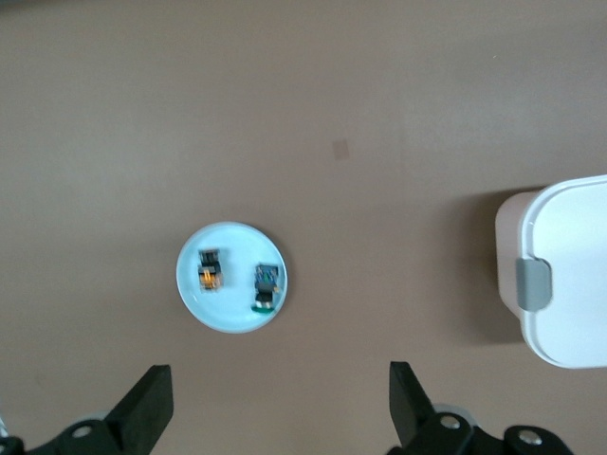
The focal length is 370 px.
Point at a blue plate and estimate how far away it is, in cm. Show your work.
Location: (224, 308)
Edge pixels: (176, 277), (286, 277)
Span in the image = 286 - 176 = 110 px
Real span ~ 18.4 cm
Distance = focal length * real span / span in the image = 370 * 18.4 / 110 = 61.9 cm
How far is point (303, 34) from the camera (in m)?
0.553
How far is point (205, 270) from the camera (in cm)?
58.6
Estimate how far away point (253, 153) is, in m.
0.586
